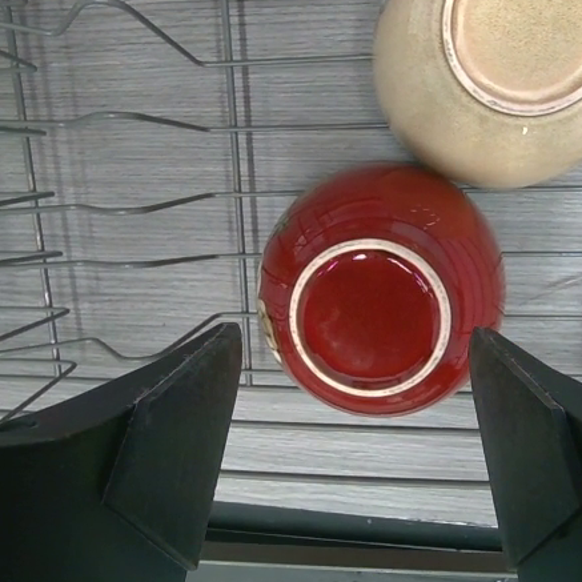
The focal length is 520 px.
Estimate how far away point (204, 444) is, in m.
0.12
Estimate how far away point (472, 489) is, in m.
0.30
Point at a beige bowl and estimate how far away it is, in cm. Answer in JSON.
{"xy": [514, 64], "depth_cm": 16.9}
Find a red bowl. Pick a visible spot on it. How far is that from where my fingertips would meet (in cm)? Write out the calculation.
Where the fingertips would meet: pixel (351, 340), depth ≈ 14.9 cm
Red bowl: pixel (381, 277), depth ≈ 18.4 cm
Forward = object depth − fingertip depth = 18.4 − 14.9 = 3.5 cm
Right of the fingertips ≈ 1.0 cm
Down from the fingertips ≈ -1.8 cm
Straight-line distance = √(forward² + right² + down²) = √(3.5² + 1.0² + (-1.8)²) = 4.1 cm
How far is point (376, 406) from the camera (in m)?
0.20
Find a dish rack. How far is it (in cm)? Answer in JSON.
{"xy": [136, 112], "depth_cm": 27.0}
